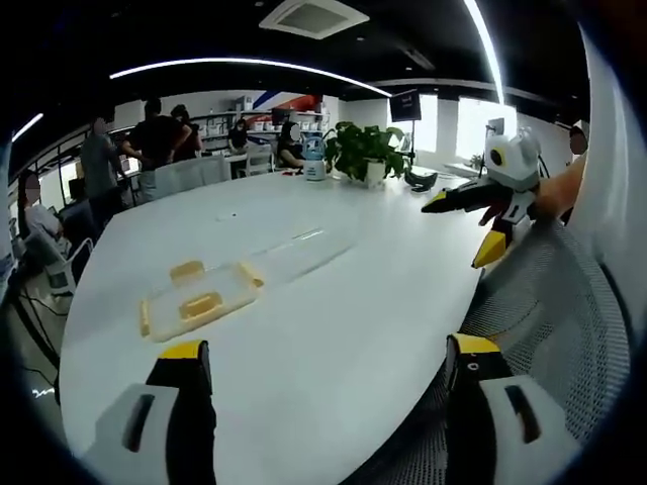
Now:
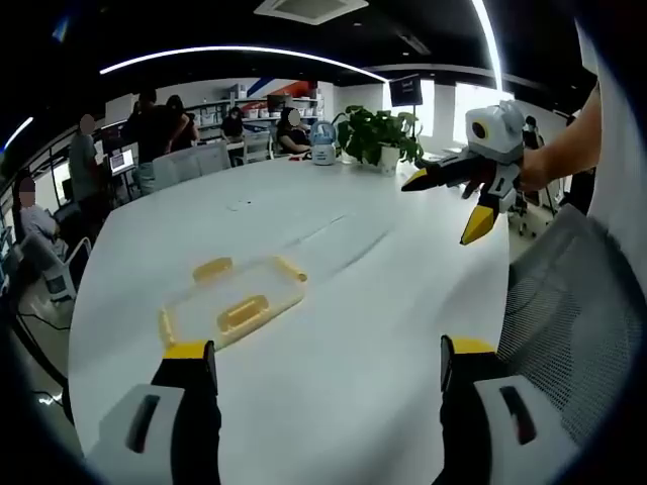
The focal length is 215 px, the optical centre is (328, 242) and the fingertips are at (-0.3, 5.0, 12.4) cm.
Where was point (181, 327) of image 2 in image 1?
[156, 316]
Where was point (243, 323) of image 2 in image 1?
[200, 314]
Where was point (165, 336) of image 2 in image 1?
[142, 321]
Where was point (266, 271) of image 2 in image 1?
[231, 275]
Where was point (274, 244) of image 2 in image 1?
[244, 252]
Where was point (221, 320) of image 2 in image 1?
[182, 310]
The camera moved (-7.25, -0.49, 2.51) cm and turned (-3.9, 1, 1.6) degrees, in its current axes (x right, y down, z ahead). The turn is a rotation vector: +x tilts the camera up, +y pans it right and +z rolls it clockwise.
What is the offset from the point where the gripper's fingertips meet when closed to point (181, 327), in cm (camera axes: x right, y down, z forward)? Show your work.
In image 1: (156, 316)
Lens distortion: too large to triangulate
Estimated depth ~ 19.7 cm
Right of the camera ~ -17.5 cm
Down from the camera ~ 10.2 cm
From the fingertips = (right, down, depth) - fingertips = (-17.5, 10.2, 19.7) - (-0.3, 5.0, 12.4) = (-17.2, 5.2, 7.3) cm
Would the fingertips close on that exact spot? no
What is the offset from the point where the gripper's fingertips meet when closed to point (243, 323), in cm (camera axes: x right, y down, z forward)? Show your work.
In image 1: (200, 314)
Lens distortion: too large to triangulate
Estimated depth ~ 19.7 cm
Right of the camera ~ -8.7 cm
Down from the camera ~ 8.4 cm
From the fingertips = (right, down, depth) - fingertips = (-8.7, 8.4, 19.7) - (-0.3, 5.0, 12.4) = (-8.4, 3.4, 7.3) cm
Would the fingertips close on that exact spot? no
